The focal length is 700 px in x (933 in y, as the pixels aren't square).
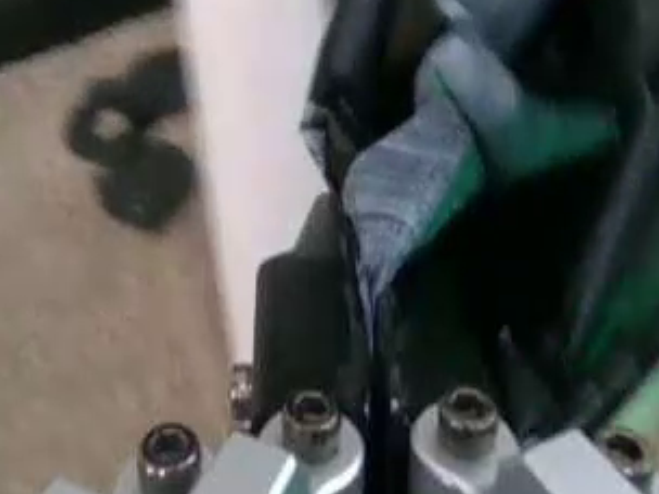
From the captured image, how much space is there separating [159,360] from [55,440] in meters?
0.062

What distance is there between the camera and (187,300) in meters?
0.402

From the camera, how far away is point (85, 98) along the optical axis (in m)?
0.490

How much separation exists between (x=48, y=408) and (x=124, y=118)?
178 mm

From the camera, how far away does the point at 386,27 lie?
0.402 feet

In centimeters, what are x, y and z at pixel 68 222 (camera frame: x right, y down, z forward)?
(-16.4, -1.2, 43.0)

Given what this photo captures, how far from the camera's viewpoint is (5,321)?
38.7cm

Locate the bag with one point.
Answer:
(610, 37)

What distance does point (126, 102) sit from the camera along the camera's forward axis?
488 mm

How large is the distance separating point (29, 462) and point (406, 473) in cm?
30.0

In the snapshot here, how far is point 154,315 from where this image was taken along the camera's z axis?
0.395 metres

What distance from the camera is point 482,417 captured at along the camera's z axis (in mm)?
94

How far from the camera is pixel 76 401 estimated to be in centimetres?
36.2

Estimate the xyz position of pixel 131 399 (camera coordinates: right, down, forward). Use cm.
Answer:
(-10.5, 6.0, 36.6)

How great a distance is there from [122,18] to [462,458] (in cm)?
50.0
